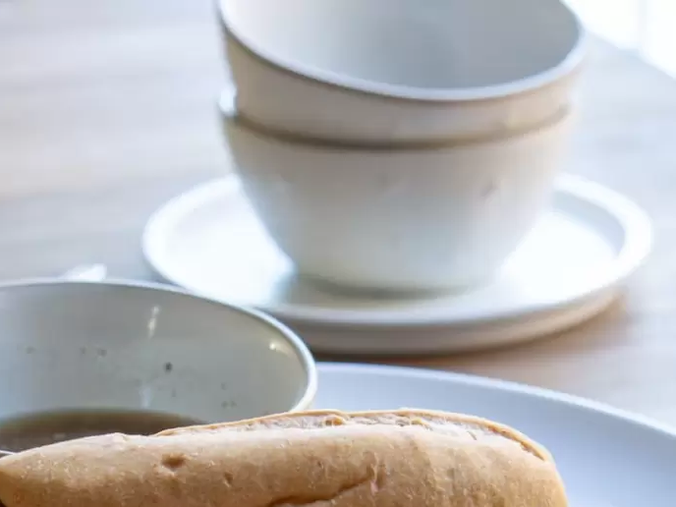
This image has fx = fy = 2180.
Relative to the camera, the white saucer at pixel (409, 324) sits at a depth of 72 centimetres.
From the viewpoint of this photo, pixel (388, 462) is 50 centimetres away.
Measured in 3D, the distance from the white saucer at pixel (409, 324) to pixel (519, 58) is 15 centimetres.
